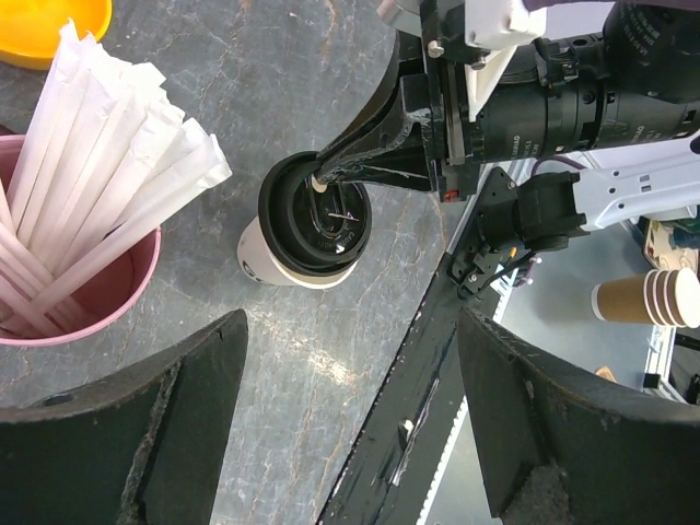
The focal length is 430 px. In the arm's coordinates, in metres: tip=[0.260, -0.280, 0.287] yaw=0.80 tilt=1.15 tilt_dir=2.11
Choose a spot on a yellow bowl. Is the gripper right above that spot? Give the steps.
Yellow bowl: at (30, 22)
Spot straight below the gripper: (201, 339)
Offset right in the picture ≈ -0.149 m
Offset up in the picture ≈ 0.240 m
Picture right, in the arm's axes = (cos(yaw), sin(yaw)) = (cos(0.80), sin(0.80)) = (0.697, 0.717)
Picture up, in the arm's axes = (-sin(yaw), cos(yaw)) = (-0.717, 0.697)
Move = offset right × picture right + offset up × picture up = -0.149 × (0.697, 0.717) + 0.240 × (-0.717, 0.697) = (-0.276, 0.060) m
New position = tip + move = (0.260, -0.280) + (-0.276, 0.060) = (-0.016, -0.220) m
Distance to move = √((-0.276)² + 0.060²) = 0.282 m
Lined up (within 0.02 m)? 0.282 ≥ 0.02, so no
